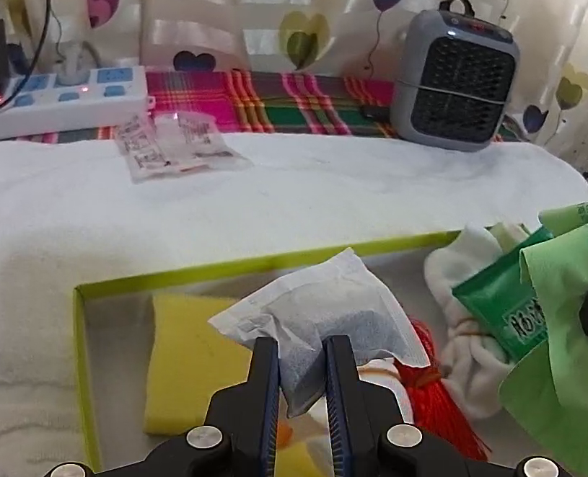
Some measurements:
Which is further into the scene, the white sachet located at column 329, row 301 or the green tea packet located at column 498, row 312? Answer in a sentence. The green tea packet is the more distant one.
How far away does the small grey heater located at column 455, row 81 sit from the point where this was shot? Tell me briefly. Estimated at 37.2 cm.
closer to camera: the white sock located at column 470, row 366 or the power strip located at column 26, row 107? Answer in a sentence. The nearer one is the white sock.
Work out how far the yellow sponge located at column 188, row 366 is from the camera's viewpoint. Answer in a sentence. The camera is 16.6 cm from the yellow sponge located at column 188, row 366.
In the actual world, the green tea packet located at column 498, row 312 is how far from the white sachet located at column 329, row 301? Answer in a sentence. That's roughly 11.6 cm.
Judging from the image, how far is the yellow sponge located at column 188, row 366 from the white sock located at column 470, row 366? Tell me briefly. Just about 13.2 cm.
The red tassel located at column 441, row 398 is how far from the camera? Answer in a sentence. It's 18.3 cm away.
